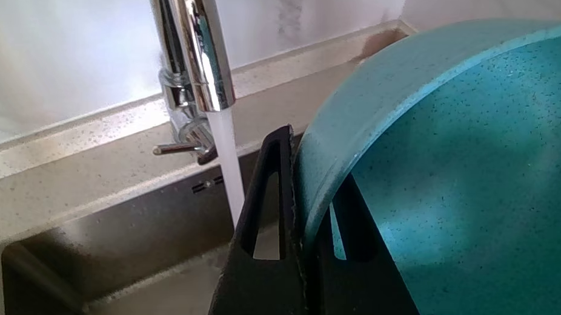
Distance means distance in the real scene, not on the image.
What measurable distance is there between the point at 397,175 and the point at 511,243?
1.90 inches

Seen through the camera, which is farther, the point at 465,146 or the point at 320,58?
the point at 320,58

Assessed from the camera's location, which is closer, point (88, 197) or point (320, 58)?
point (88, 197)

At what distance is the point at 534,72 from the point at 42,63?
0.46m

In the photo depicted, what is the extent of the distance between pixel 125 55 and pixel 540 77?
437mm

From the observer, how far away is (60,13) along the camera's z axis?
39.4 centimetres

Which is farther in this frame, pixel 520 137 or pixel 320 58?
pixel 320 58

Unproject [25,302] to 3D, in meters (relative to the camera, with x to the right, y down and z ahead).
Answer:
(-0.291, 0.166, 0.426)

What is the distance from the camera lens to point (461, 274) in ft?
0.51

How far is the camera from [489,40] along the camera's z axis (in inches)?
3.23

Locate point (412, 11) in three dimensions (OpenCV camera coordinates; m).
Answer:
(0.202, -0.226, 0.621)

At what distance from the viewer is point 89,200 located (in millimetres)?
463

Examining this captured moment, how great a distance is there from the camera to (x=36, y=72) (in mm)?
422

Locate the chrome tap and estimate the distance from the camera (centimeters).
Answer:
(189, 28), 22.0 centimeters

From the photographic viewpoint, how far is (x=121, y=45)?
0.45m

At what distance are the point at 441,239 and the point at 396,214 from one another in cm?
2.0

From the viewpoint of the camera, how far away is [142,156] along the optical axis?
1.658ft

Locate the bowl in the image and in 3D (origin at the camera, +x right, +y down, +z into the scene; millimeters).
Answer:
(475, 208), at (76, 20, 158)

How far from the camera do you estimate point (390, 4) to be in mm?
622
